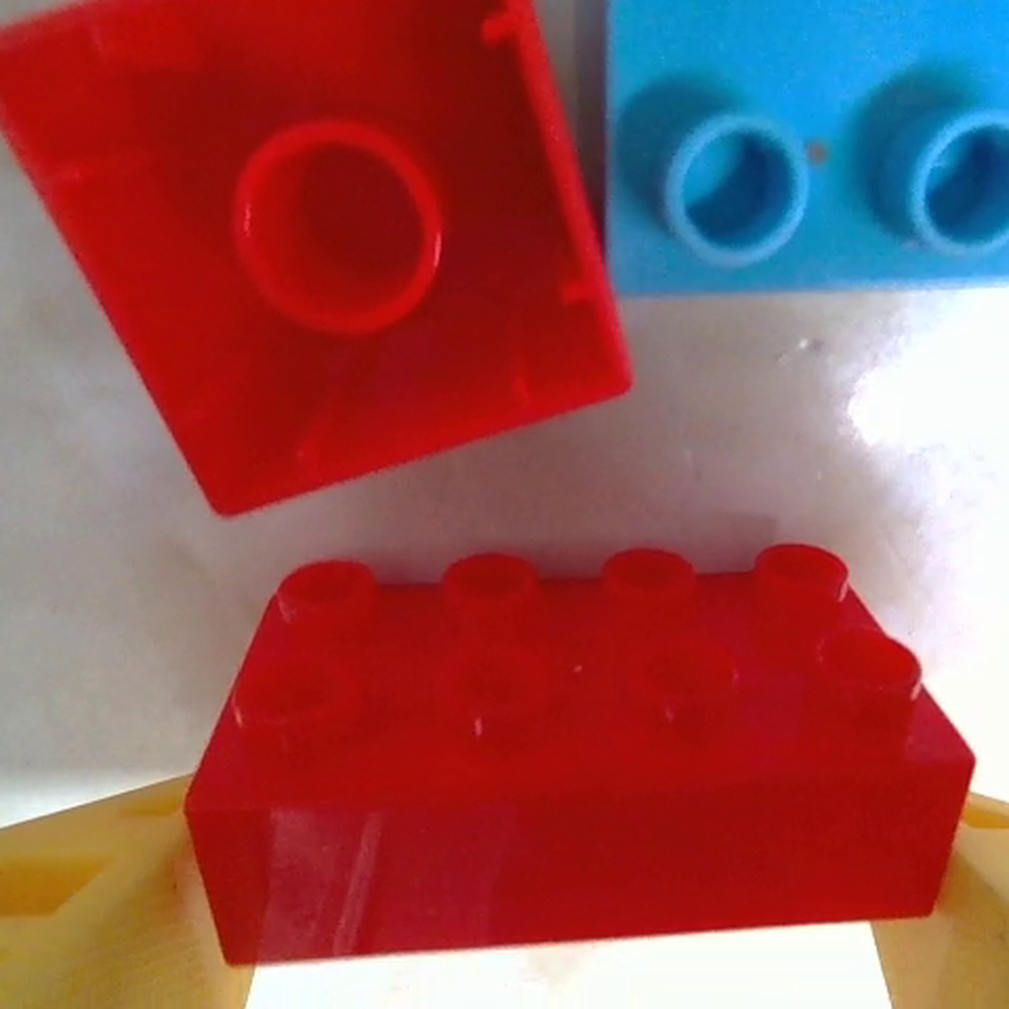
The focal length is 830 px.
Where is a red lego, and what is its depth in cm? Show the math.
Position in the image: (316, 200)
Opposite edges: (88, 280), (566, 132)
Size in pixels = √((566 − 88)² + (280 − 132)²) = 500 px
Physical size ≈ 3.1 cm
Depth = focal length × physical size ÷ size in pixels = 830 × 3.1 ÷ 500 = 5.1 cm
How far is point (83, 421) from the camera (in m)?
0.080
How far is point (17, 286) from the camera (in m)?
0.074
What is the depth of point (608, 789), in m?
0.064
